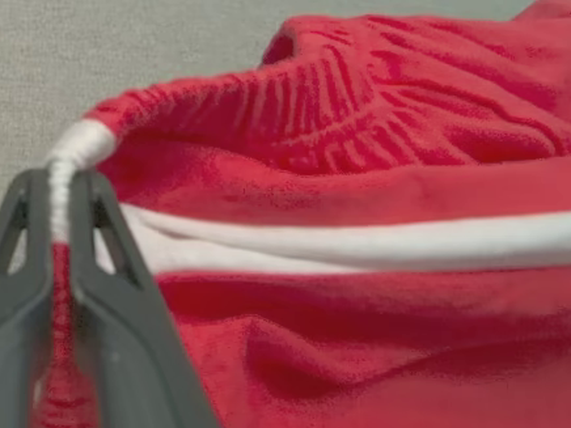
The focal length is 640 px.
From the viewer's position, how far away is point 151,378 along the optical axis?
0.072m

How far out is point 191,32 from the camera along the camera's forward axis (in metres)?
0.294

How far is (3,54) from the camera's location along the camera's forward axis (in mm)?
245

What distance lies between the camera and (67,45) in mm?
261

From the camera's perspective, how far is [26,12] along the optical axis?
27.3 centimetres

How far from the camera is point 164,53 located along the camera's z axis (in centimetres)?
27.3

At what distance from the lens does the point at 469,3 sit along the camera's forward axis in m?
0.402

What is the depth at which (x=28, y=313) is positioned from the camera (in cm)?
7.4

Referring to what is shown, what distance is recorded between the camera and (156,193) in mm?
131
